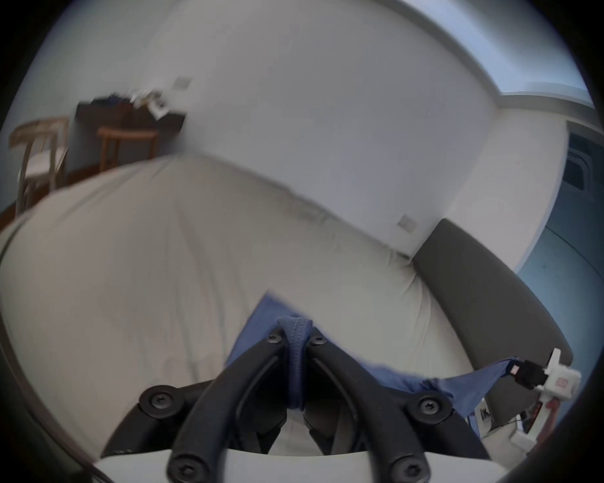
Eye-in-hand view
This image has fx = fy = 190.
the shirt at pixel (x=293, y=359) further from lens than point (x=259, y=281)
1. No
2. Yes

1

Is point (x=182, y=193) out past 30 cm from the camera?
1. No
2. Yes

2

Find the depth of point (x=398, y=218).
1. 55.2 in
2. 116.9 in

1

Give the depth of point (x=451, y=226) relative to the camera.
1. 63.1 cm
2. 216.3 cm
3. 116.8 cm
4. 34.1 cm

3

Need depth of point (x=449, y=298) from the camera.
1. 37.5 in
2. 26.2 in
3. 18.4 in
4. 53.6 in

1

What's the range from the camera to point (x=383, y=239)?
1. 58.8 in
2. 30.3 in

1

